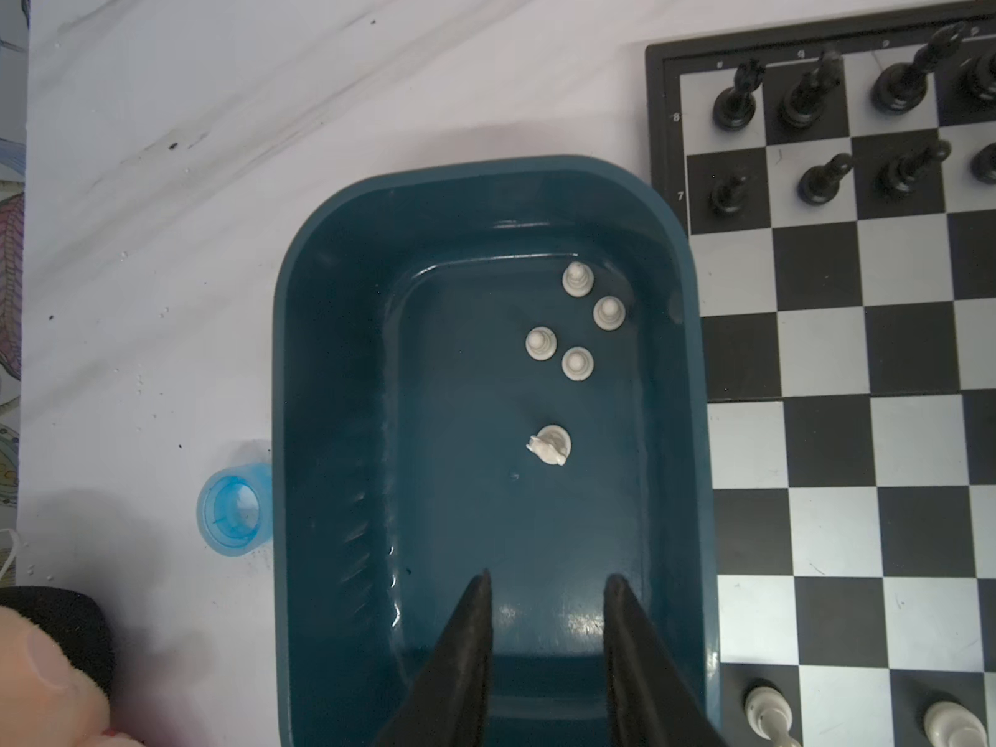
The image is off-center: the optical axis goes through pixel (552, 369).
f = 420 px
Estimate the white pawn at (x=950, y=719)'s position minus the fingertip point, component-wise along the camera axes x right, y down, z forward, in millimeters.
161, 82, 73

